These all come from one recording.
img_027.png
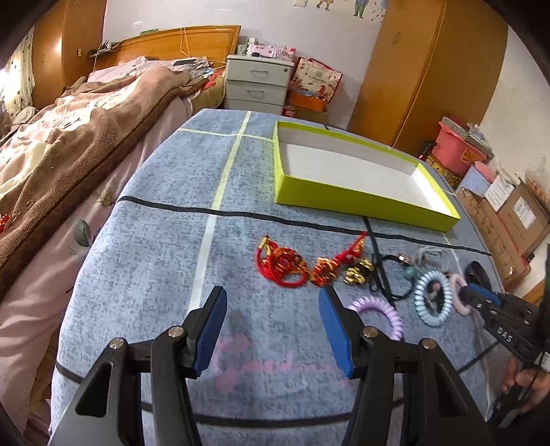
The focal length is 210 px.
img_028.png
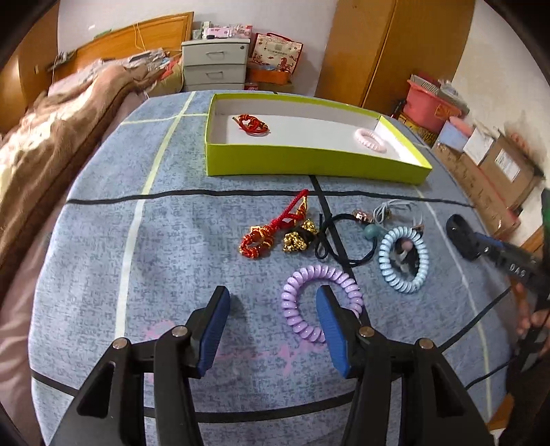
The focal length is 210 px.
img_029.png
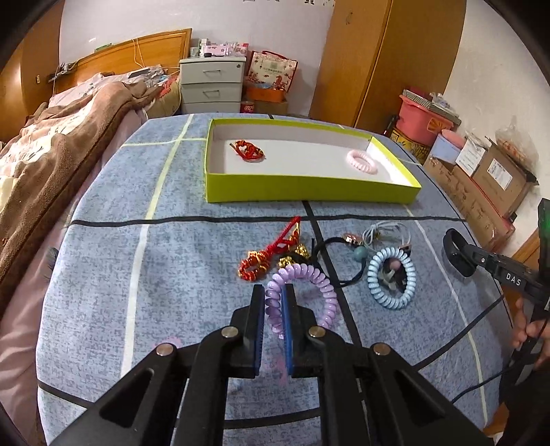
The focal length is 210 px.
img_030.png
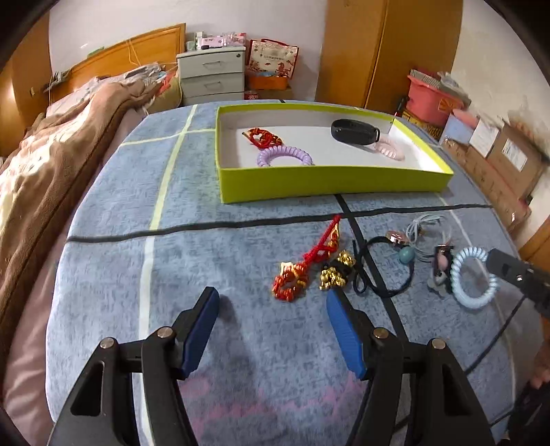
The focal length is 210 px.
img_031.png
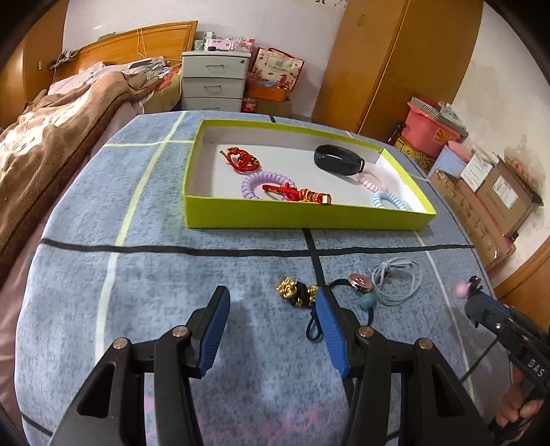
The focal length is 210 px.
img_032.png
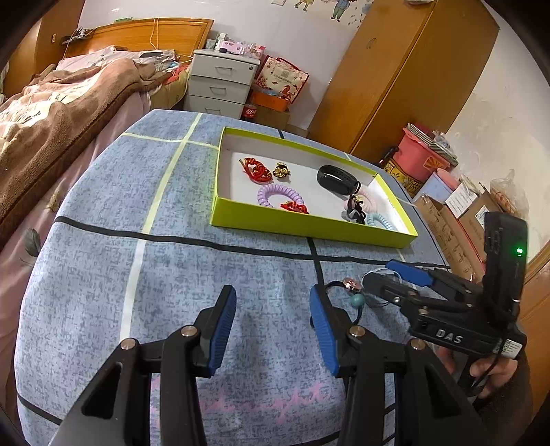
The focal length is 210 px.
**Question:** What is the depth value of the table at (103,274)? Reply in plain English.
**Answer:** Measured from the camera, the table at (103,274) is 116 mm away.

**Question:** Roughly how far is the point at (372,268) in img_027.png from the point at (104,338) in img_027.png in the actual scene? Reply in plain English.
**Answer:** The vector from the point at (372,268) in img_027.png to the point at (104,338) in img_027.png has a length of 211 mm.

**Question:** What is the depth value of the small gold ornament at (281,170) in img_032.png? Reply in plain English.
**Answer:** The z-distance from the camera to the small gold ornament at (281,170) in img_032.png is 256 mm.

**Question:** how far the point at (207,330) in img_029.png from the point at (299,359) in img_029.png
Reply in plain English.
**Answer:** The 3D distance between the point at (207,330) in img_029.png and the point at (299,359) in img_029.png comes to 83 mm.

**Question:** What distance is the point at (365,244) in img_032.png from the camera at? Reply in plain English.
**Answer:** The point at (365,244) in img_032.png has a depth from the camera of 243 mm.

